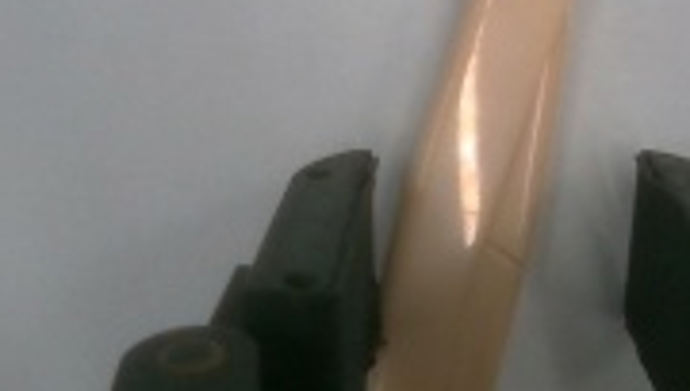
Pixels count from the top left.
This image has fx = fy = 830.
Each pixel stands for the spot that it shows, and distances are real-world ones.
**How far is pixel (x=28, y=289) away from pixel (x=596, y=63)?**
They're about 3.2 inches apart.

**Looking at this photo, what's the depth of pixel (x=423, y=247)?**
About 4.2 inches from the camera.

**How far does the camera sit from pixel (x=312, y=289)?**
I'd say 2.8 inches.

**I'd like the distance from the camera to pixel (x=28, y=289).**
About 4.6 inches.

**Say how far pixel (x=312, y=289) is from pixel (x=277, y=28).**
They're about 2.0 inches apart.

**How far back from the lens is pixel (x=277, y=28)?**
About 4.4 inches from the camera.

